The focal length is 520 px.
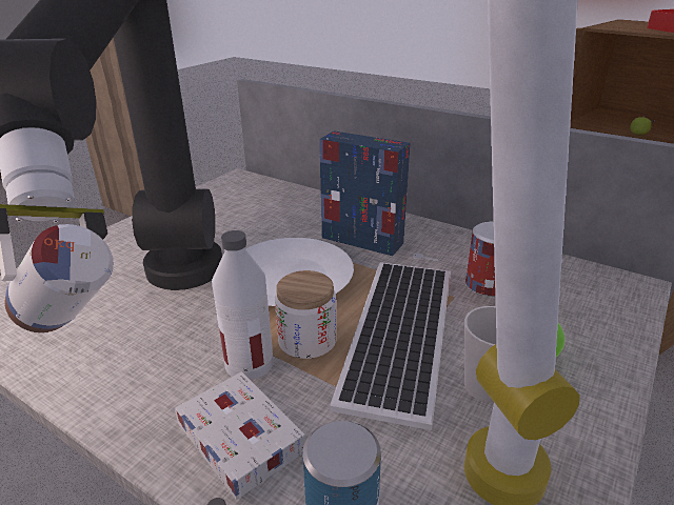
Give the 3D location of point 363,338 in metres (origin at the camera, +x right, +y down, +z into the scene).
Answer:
(0.040, 0.127, 0.766)

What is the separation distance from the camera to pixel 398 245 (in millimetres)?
1017

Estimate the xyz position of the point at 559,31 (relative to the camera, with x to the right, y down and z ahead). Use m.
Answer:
(0.132, -0.132, 0.307)

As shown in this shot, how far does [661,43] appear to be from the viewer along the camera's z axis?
1770 mm

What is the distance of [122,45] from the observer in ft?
2.416

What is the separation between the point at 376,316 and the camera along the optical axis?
81.2 cm

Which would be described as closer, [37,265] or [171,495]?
[37,265]

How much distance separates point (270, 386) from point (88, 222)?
320 mm

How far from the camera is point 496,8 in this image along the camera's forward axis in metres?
0.314

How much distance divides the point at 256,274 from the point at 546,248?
372 mm

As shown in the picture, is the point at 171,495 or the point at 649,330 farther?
the point at 649,330

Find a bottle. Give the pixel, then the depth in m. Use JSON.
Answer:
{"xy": [242, 309], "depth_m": 0.656}

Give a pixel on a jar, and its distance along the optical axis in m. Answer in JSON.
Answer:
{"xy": [305, 314], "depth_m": 0.706}

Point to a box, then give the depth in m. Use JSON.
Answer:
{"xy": [240, 432], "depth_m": 0.602}

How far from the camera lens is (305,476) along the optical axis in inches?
19.00

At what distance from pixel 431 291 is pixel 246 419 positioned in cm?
39.1

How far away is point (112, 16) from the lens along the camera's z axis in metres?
0.635

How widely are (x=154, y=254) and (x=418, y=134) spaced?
59.7cm

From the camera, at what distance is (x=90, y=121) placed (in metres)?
0.605

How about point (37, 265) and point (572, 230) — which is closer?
point (37, 265)
